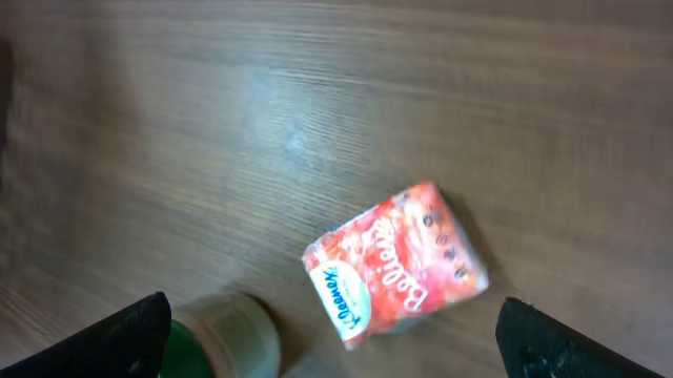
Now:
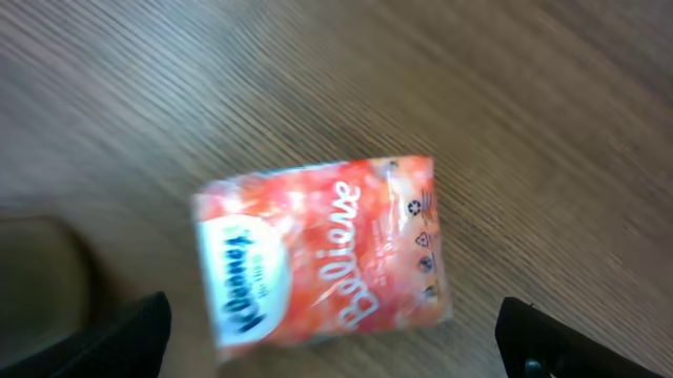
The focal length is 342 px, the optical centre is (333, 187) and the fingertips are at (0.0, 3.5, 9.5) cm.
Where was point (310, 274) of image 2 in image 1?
[377, 283]
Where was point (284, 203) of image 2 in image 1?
[348, 245]
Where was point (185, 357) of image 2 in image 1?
[335, 355]
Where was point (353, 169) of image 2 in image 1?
[382, 209]
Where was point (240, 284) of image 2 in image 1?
[341, 301]
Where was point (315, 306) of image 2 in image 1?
[388, 302]
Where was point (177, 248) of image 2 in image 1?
[308, 289]
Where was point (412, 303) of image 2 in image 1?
[451, 284]
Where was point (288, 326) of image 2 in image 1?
[376, 319]
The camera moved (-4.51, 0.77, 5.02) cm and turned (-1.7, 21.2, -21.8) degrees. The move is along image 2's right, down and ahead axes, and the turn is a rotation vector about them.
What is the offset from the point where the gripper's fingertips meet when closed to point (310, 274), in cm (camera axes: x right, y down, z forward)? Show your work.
Match in image 1: (377, 283)
Lens distortion: small
With the camera's turn undone = (377, 283) rotated by (1.7, -21.2, 21.8) degrees = (213, 261)
Parallax in x = 213 - 310 = -97 px
Pixels from centre = 213 - 333 = -120 px
Depth = (focal length * move right - pixels from centre * move ahead) / parallax = (342 * (-4.51) - (-120) * 5.02) / (-97) = (-1542.42 - (-602.4)) / (-97) = -940.02 / (-97) = 9.7 cm
Right of the camera = (x - centre x) * depth / focal length = (310 - 333) * 9.7 / 342 = -0.7 cm
Down from the camera = (y - centre y) * depth / focal length = (274 - 187) * 9.7 / 342 = 2.5 cm
Offset = (right, down, depth) - fingertips = (-0.7, 2.5, 9.7) - (0.0, 3.5, 9.5) = (-0.7, -1.0, 0.2) cm
Between the fingers? maybe
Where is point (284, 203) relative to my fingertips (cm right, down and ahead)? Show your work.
Match in image 1: (348, 245)
Lens distortion: small
With the camera's turn undone = (348, 245) rotated by (1.7, -21.2, 21.8) degrees = (198, 215)
Parallax in x = 198 - 284 = -86 px
Pixels from centre = 198 - 333 = -135 px
Depth = (focal length * move right - pixels from centre * move ahead) / parallax = (342 * (-4.51) - (-135) * 5.02) / (-86) = (-1542.42 - (-677.7)) / (-86) = -864.72 / (-86) = 10.1 cm
Right of the camera = (x - centre x) * depth / focal length = (284 - 333) * 10.1 / 342 = -1.4 cm
Down from the camera = (y - centre y) * depth / focal length = (203 - 187) * 10.1 / 342 = 0.5 cm
Offset = (right, down, depth) - fingertips = (-1.4, 0.5, 10.1) - (0.0, 3.5, 9.5) = (-1.4, -3.0, 0.6) cm
Between the fingers? no
